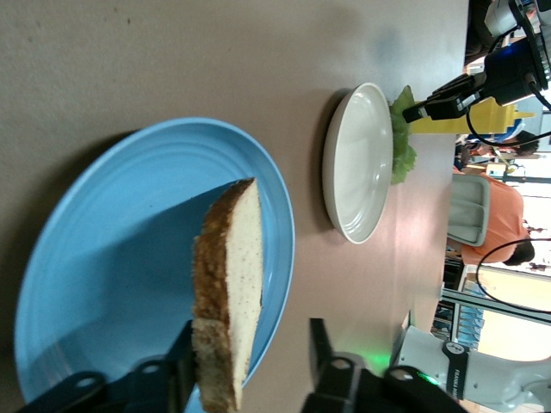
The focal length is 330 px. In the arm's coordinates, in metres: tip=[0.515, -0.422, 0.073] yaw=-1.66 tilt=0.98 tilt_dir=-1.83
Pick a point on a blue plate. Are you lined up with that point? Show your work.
Blue plate: pixel (106, 298)
Spot straight below the gripper: (249, 333)
Error right in the picture: about -0.034 m
Error up in the picture: about 0.013 m
Picture right, in the arm's axes = (cos(yaw), sin(yaw)) = (cos(-1.66), sin(-1.66)) = (-0.089, -0.996)
Picture up, in the arm's axes = (-sin(yaw), cos(yaw)) = (0.996, -0.089)
Move = error right * picture right + error up * picture up = -0.034 * (-0.089, -0.996) + 0.013 * (0.996, -0.089) = (0.016, 0.033) m
New position = tip + move = (0.515, -0.422) + (0.016, 0.033) = (0.531, -0.389) m
Distance to move = sqrt(0.016^2 + 0.033^2) = 0.037 m
Lined up (within 0.02 m)? 0.037 >= 0.02, so no
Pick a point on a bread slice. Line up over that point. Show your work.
Bread slice: pixel (228, 266)
Spot straight below the gripper: (249, 333)
Error right in the picture: about -0.024 m
Error up in the picture: about 0.046 m
Picture right, in the arm's axes = (cos(yaw), sin(yaw)) = (cos(-1.66), sin(-1.66)) = (-0.089, -0.996)
Picture up, in the arm's axes = (-sin(yaw), cos(yaw)) = (0.996, -0.089)
Move = error right * picture right + error up * picture up = -0.024 * (-0.089, -0.996) + 0.046 * (0.996, -0.089) = (0.048, 0.020) m
New position = tip + move = (0.515, -0.422) + (0.048, 0.020) = (0.563, -0.402) m
Distance to move = sqrt(0.048^2 + 0.020^2) = 0.052 m
Lined up already (within 0.02 m)? 0.052 >= 0.02, so no
